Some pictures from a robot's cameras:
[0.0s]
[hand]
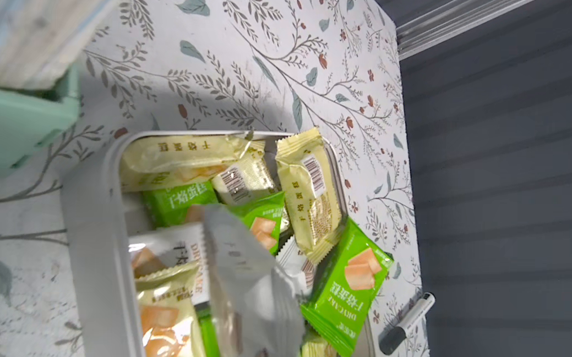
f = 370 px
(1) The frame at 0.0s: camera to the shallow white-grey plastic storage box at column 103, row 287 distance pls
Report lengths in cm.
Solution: Approximately 17.1 centimetres.
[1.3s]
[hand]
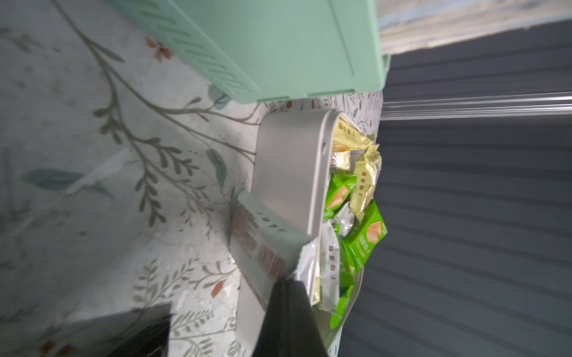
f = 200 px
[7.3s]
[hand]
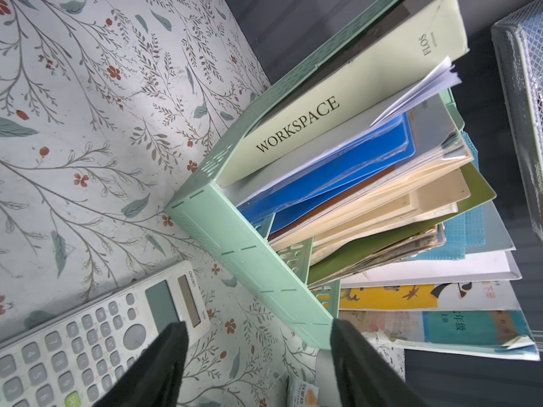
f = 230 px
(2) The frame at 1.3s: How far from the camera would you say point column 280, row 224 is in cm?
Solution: Approximately 11.0 centimetres.
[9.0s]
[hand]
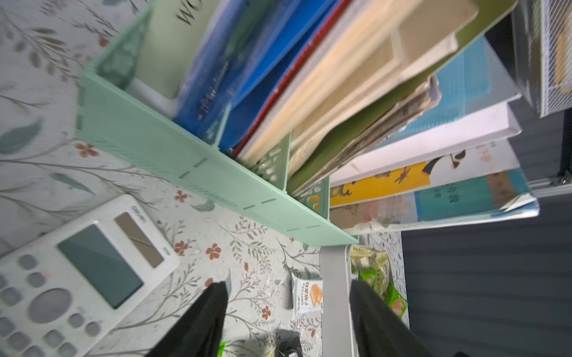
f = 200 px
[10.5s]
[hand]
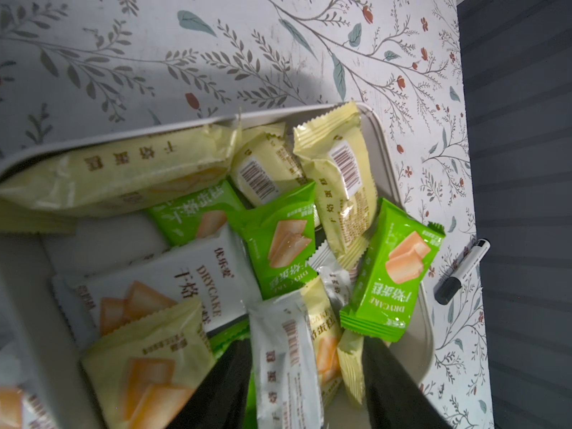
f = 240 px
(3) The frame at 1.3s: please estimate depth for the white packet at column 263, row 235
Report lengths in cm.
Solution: Approximately 10.5 centimetres.
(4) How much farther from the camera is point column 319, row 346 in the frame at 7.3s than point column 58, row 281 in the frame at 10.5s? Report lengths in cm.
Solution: 26.7 centimetres.
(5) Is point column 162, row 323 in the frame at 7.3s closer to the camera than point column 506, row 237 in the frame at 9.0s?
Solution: Yes.
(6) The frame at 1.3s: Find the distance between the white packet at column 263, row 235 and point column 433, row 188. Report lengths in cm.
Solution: Approximately 59.4 centimetres.
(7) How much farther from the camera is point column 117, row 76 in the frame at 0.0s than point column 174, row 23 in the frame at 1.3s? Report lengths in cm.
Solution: 15.3 centimetres.
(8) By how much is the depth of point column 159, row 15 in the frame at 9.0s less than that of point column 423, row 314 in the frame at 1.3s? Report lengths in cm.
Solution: 31.3 centimetres.
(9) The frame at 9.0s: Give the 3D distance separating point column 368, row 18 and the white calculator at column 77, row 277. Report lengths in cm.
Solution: Approximately 24.9 centimetres.
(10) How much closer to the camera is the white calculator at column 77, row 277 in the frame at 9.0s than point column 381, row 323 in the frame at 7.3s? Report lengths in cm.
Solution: 18.8 centimetres.
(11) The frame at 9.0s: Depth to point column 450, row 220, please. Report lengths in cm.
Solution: Approximately 21.1 centimetres.
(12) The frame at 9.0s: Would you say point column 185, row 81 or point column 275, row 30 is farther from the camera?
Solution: Point column 185, row 81.
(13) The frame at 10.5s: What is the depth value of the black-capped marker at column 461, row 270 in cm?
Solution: Approximately 29.3 centimetres.
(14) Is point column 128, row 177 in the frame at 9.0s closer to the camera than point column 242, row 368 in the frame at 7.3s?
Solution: Yes.
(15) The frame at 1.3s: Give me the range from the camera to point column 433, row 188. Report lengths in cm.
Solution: Approximately 53.7 centimetres.
